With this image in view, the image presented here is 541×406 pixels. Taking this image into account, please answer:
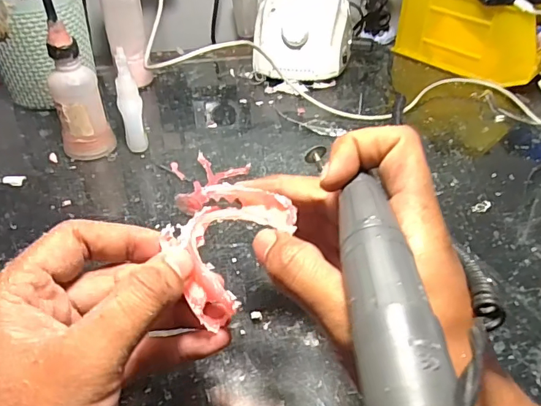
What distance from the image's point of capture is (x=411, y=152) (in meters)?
0.20

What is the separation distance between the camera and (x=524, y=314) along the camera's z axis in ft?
0.95

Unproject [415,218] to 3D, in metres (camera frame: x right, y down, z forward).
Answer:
(0.059, 0.006, 0.188)

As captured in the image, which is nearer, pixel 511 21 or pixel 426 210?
pixel 426 210

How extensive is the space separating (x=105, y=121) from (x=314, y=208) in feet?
0.83

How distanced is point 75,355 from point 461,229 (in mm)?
288

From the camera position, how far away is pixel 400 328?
139mm

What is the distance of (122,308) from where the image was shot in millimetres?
171

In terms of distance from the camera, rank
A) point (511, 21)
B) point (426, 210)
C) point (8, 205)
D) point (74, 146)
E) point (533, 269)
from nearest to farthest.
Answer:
1. point (426, 210)
2. point (533, 269)
3. point (8, 205)
4. point (74, 146)
5. point (511, 21)

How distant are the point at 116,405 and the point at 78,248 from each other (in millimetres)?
72

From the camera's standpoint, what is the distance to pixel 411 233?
18.6 cm

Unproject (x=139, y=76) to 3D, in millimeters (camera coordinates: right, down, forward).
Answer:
(-136, -132, 494)

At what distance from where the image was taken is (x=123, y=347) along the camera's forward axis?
16.7 cm

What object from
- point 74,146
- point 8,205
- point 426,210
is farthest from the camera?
point 74,146

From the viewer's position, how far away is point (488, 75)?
0.52 metres

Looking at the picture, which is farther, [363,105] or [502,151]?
[363,105]

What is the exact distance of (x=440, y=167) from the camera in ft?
1.35

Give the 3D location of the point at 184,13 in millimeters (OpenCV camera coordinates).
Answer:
(-106, -235, 585)

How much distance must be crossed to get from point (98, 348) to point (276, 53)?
405mm

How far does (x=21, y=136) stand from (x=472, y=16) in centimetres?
47.4

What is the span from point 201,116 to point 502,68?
13.07 inches

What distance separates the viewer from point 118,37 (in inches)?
18.52

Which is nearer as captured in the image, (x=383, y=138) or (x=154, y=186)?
(x=383, y=138)
